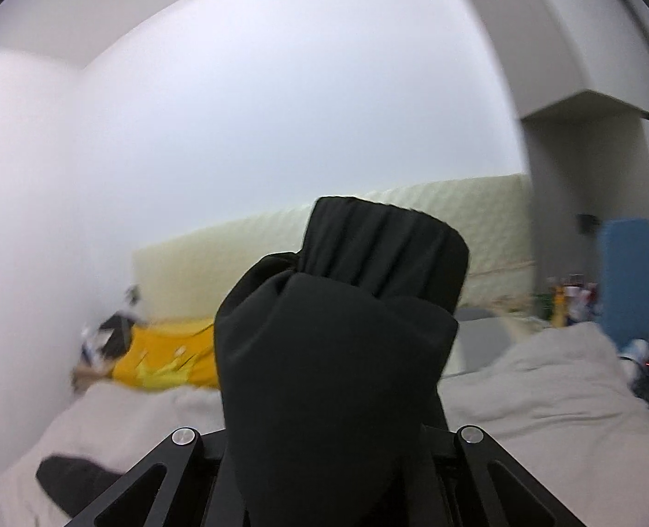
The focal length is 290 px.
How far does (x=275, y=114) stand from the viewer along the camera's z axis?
1.013 meters

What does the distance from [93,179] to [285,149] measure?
1.179m

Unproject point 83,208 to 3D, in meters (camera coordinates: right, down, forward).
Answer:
(-1.441, -0.362, 1.220)

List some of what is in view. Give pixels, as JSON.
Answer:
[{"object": "blue panel", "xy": [627, 271]}]

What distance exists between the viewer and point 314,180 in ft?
3.393

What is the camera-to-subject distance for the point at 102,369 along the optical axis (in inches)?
37.49

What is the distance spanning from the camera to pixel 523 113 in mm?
761

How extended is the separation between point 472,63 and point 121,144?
1.716 metres

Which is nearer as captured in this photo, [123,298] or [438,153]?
[438,153]

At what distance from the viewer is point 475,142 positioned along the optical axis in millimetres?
931

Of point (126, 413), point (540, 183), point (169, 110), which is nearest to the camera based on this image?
point (126, 413)

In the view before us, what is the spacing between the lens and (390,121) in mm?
962

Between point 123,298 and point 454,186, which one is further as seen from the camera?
point 123,298

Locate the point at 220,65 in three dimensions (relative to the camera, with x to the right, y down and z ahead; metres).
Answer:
(-0.466, -0.912, 0.998)

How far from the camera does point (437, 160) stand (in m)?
0.963

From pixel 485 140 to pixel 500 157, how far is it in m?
0.091

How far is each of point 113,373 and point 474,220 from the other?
1521mm

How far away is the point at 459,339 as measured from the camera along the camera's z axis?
697mm
